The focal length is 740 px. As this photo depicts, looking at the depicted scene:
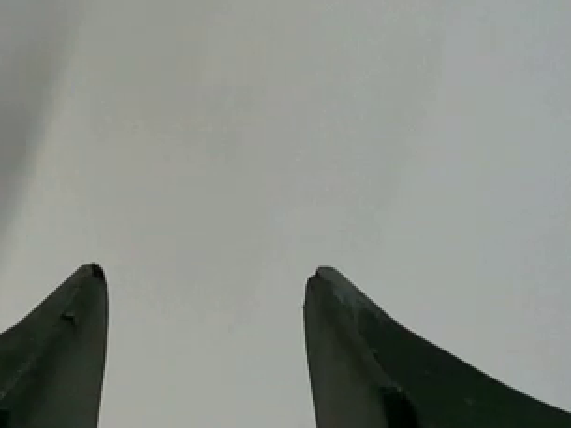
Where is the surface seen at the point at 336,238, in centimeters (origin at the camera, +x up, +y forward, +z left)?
(-1.1, 35.8, -2.4)

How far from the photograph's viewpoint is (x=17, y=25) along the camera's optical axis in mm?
243

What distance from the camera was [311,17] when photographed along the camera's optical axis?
319mm

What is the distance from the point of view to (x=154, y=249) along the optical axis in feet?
0.98

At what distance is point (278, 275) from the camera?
0.34m

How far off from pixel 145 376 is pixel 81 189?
0.09 metres

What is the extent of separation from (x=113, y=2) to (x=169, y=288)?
0.12m

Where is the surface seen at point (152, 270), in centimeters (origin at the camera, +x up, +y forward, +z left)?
(-2.3, 29.9, 5.5)

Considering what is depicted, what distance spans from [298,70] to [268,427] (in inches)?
6.72

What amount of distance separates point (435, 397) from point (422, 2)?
0.988 ft

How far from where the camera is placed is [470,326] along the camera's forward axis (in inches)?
17.31

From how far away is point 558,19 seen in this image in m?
0.42

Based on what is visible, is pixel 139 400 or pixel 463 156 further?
pixel 463 156

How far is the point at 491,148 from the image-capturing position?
415mm

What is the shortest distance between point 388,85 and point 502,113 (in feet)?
0.30

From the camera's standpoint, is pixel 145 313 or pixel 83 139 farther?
pixel 145 313

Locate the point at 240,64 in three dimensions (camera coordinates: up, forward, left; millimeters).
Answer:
(62, 302, 19)

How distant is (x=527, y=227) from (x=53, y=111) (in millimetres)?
301

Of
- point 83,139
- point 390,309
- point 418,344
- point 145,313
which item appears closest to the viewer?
point 418,344

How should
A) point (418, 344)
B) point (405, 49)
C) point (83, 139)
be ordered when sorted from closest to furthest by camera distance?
point (418, 344)
point (83, 139)
point (405, 49)

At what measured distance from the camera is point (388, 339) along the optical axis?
0.11 metres

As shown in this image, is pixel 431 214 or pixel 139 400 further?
pixel 431 214

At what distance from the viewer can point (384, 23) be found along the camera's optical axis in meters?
0.35
